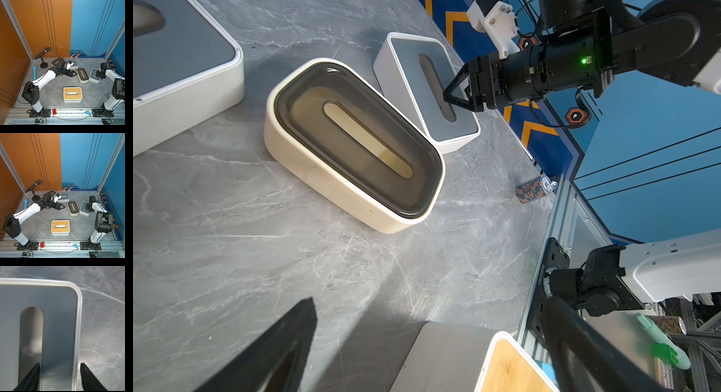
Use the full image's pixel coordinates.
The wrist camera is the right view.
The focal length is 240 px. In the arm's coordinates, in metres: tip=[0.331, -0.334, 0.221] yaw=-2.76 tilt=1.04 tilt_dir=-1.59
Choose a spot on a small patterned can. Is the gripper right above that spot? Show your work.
Small patterned can: at (532, 192)
Spot straight below the gripper: (322, 304)
Error right in the image ≈ 0.359 m
Error up in the image ≈ 0.188 m
Image right, in the arm's axes = (cos(yaw), sin(yaw)) = (cos(-2.76), sin(-2.76)) = (-0.928, -0.372)
Image up, in the arm's axes = (-sin(yaw), cos(yaw)) = (0.372, -0.928)
Move = error right × image right + error up × image up = 0.359 × (-0.928, -0.372) + 0.188 × (0.372, -0.928) = (-0.263, -0.308) m
Target = tip + move = (0.331, -0.334) + (-0.263, -0.308) = (0.068, -0.642) m
Length of the move = √((-0.263)² + (-0.308)²) = 0.405 m
Lined up (within 0.02 m)? 0.405 ≥ 0.02, so no
